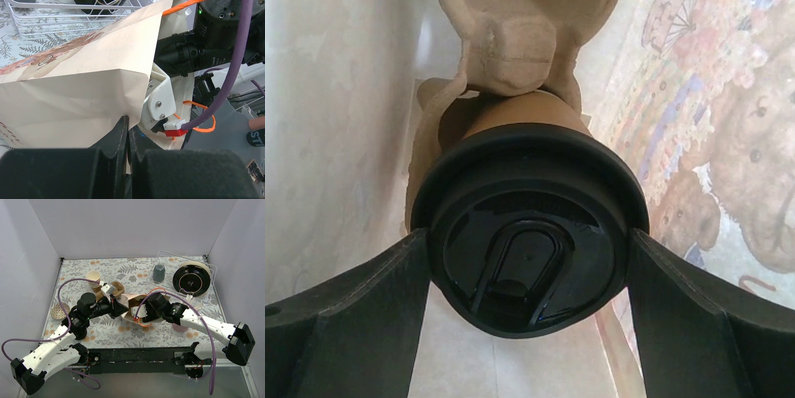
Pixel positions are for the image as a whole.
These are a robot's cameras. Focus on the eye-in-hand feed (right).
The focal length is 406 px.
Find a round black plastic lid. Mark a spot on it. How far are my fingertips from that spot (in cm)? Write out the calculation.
Where the fingertips would meet: at (529, 236), depth ~ 14.9 cm
Round black plastic lid: at (530, 210), depth ~ 13.1 cm
Forward = object depth - fingertip depth = 13.1 - 14.9 = -1.8 cm
Right of the fingertips ~ 0.1 cm
Down from the fingertips ~ -1.0 cm
Straight-line distance = sqrt(forward**2 + right**2 + down**2) = sqrt((-1.8)**2 + 0.1**2 + (-1.0)**2) = 2.1 cm
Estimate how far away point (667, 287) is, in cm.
10.0
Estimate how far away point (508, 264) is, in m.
0.14
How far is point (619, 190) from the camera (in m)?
0.14
